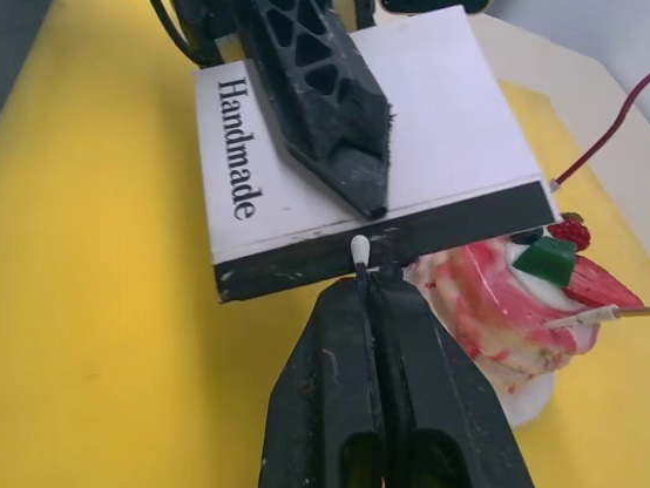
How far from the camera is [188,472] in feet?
0.536

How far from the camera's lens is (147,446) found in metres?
0.162

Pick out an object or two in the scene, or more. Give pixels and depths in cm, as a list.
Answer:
- matchbox (442, 127): 11.9 cm
- match (361, 251): 10.5 cm

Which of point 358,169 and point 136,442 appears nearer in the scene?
point 358,169

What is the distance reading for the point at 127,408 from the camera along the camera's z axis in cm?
16.6

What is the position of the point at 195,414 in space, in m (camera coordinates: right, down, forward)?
(-0.050, 0.065, 0.175)

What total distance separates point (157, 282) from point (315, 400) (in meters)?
0.151

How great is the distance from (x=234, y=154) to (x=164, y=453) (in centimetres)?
11.3

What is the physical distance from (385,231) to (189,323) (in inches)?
4.57

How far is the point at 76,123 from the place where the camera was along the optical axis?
22.8 cm

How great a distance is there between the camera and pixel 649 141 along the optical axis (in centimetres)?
63.6

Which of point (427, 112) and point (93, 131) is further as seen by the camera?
point (93, 131)

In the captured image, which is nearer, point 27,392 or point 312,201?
point 312,201

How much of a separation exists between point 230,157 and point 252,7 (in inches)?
1.56

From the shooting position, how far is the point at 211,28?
142mm

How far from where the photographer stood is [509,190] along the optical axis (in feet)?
0.369

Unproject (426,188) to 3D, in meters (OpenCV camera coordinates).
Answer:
(0.025, -0.014, 0.113)

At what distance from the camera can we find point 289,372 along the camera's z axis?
70mm
